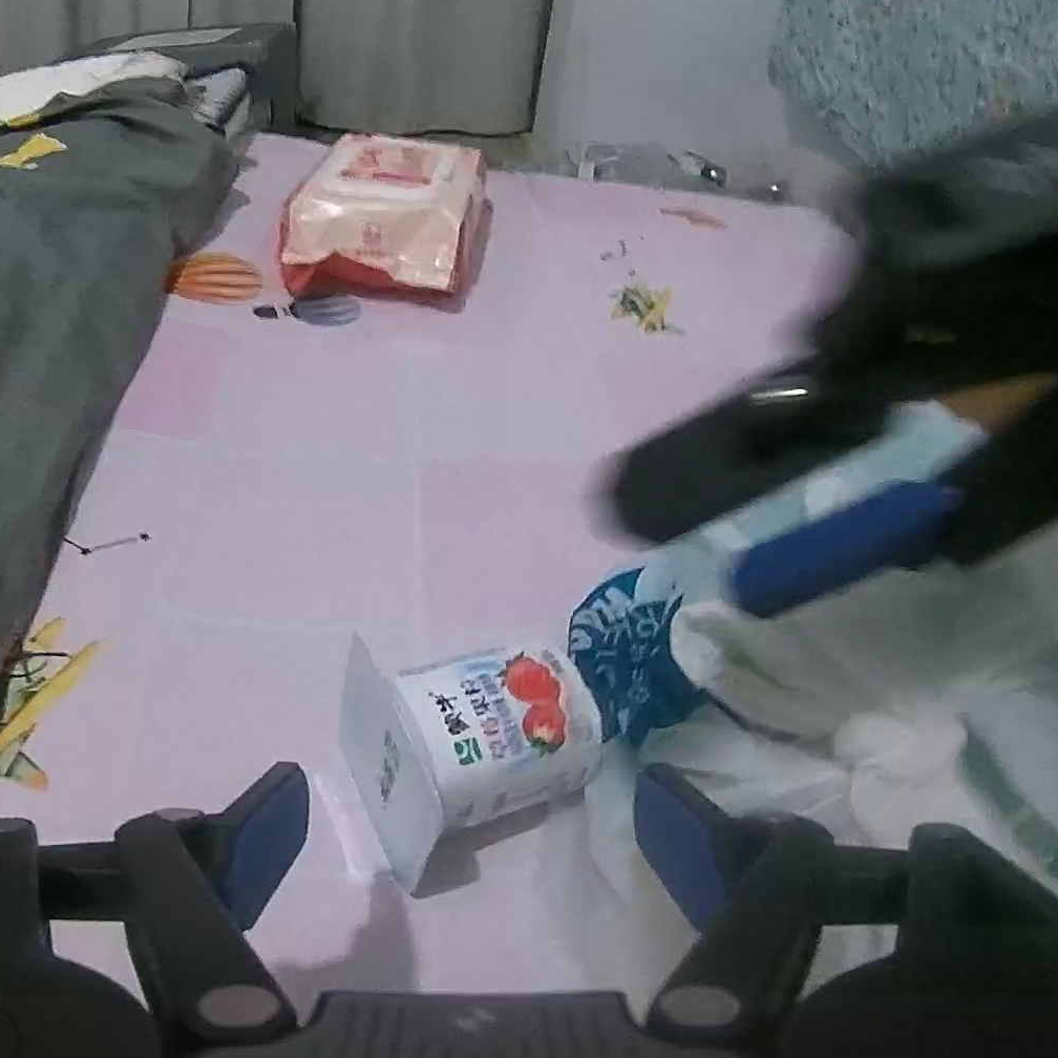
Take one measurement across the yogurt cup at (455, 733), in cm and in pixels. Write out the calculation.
True size: about 7.2 cm
Edge pixels: (354, 777), (580, 681)
Size in pixels = sqrt((580 - 354)^2 + (777 - 681)^2) = 246 px
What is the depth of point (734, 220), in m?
0.61
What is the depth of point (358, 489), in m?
0.32
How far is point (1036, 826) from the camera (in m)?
0.15
